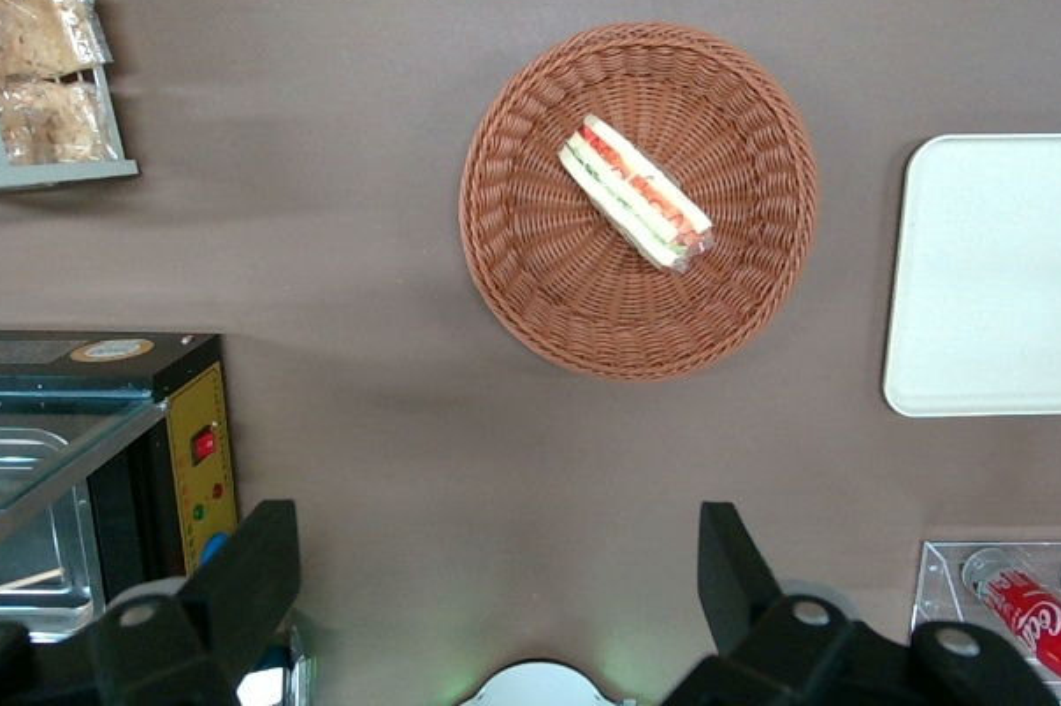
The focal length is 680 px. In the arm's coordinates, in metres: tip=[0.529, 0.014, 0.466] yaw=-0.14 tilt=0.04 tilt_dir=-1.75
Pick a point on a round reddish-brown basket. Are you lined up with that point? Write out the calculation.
Round reddish-brown basket: at (517, 267)
Where the gripper would land: (538, 247)
Error right in the picture ≈ -0.019 m
Error up in the picture ≈ -0.017 m
Picture right, in the arm's axes = (cos(yaw), sin(yaw)) = (cos(-0.14), sin(-0.14)) = (0.990, -0.140)
Picture up, in the arm's axes = (-sin(yaw), cos(yaw)) = (0.140, 0.990)
Move = error right * picture right + error up * picture up = -0.019 * (0.990, -0.140) + (-0.017) * (0.140, 0.990) = (-0.021, -0.014) m
Target = tip + move = (0.529, 0.014) + (-0.021, -0.014) = (0.508, 0.000) m
Length of the move = sqrt((-0.021)^2 + (-0.014)^2) = 0.025 m
Lined up (within 0.02 m)? 0.025 >= 0.02, so no
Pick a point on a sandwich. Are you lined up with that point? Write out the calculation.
Sandwich: at (636, 195)
Where the gripper would land: (538, 247)
Error right in the picture ≈ 0.077 m
Error up in the picture ≈ 0.050 m
Picture right, in the arm's axes = (cos(yaw), sin(yaw)) = (cos(-0.14), sin(-0.14)) = (0.990, -0.140)
Picture up, in the arm's axes = (-sin(yaw), cos(yaw)) = (0.140, 0.990)
Move = error right * picture right + error up * picture up = 0.077 * (0.990, -0.140) + 0.050 * (0.140, 0.990) = (0.083, 0.039) m
Target = tip + move = (0.529, 0.014) + (0.083, 0.039) = (0.612, 0.053) m
Length of the move = sqrt(0.083^2 + 0.039^2) = 0.092 m
Lined up (within 0.02 m)? 0.092 >= 0.02, so no
